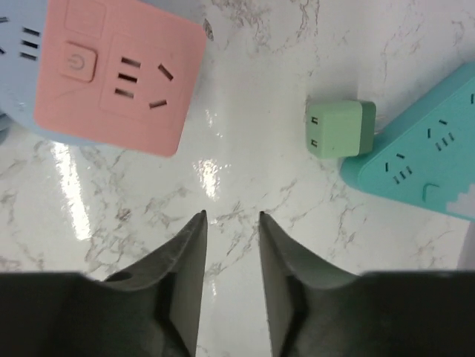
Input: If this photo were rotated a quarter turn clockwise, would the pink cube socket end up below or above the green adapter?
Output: above
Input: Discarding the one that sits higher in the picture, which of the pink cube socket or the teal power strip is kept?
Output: the teal power strip
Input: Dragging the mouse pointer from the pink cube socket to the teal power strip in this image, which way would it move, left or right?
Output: right
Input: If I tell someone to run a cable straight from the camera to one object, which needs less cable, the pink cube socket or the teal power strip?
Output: the pink cube socket
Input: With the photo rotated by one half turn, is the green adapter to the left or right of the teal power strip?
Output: right
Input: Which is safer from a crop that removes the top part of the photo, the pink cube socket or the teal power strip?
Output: the teal power strip
